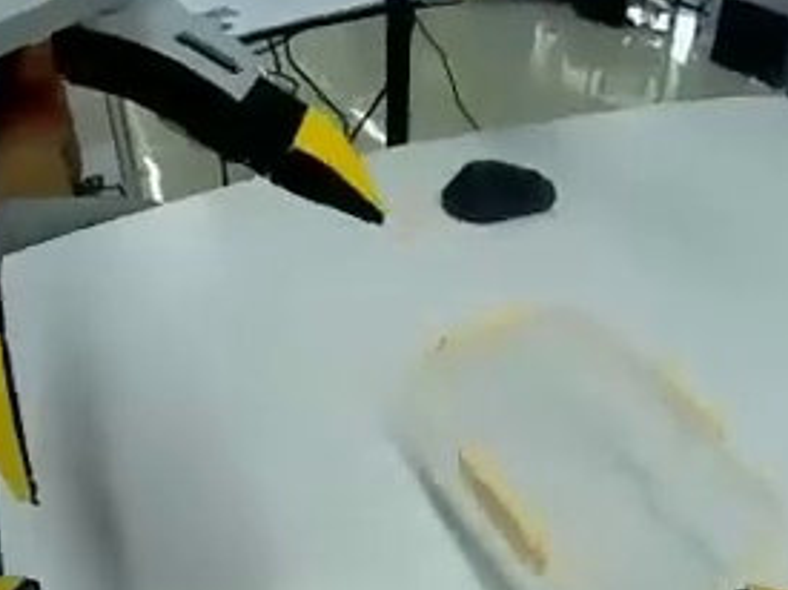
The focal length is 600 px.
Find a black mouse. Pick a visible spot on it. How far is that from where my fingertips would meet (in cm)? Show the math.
Where the fingertips would meet: at (423, 544), depth ~ 12.8 cm
Black mouse: at (494, 190), depth ~ 50.2 cm
Forward = object depth - fingertip depth = 50.2 - 12.8 = 37.4 cm
Right of the fingertips ~ 9.2 cm
Down from the fingertips ~ -14.8 cm
Distance = sqrt(forward**2 + right**2 + down**2) = sqrt(37.4**2 + 9.2**2 + (-14.8)**2) = 41.3 cm
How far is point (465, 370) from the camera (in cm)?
36.9
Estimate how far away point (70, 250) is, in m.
0.476
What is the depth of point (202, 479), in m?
0.308
